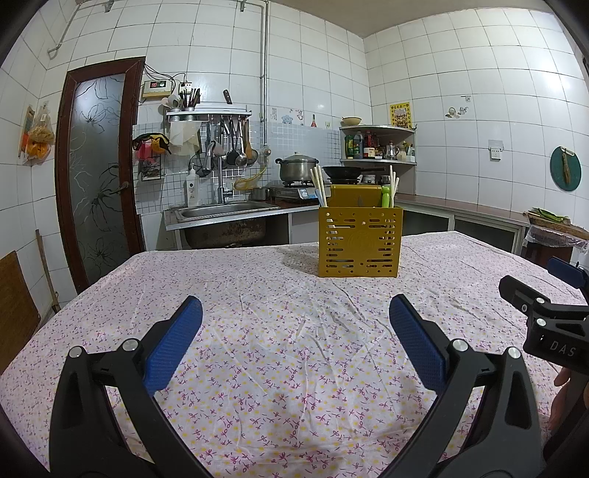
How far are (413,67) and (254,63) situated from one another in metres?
1.56

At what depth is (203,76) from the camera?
1.23 m

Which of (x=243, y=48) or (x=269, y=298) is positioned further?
(x=243, y=48)

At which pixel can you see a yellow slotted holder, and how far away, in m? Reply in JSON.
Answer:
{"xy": [360, 241], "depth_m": 0.390}

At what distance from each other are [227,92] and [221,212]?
89.4cm

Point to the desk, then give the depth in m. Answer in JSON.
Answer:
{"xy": [257, 313], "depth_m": 0.304}

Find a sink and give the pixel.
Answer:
(225, 210)

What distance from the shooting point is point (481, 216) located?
1.04 metres

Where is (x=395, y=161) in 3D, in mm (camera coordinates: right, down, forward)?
(906, -659, 1824)

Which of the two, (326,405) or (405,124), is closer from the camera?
(326,405)

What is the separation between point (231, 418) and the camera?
139 mm

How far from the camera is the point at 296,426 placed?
134 mm

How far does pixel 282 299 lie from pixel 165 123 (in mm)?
1405

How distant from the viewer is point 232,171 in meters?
1.49

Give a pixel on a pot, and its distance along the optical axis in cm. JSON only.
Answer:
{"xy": [296, 167], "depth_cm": 138.1}

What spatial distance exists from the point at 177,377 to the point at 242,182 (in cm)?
146.2

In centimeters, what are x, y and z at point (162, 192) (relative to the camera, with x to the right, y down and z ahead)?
(-86.4, -27.8, 129.0)

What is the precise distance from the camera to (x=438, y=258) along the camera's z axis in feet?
1.49

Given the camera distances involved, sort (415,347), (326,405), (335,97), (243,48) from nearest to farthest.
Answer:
(415,347)
(326,405)
(243,48)
(335,97)

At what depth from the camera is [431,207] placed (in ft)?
4.43

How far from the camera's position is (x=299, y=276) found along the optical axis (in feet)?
1.37
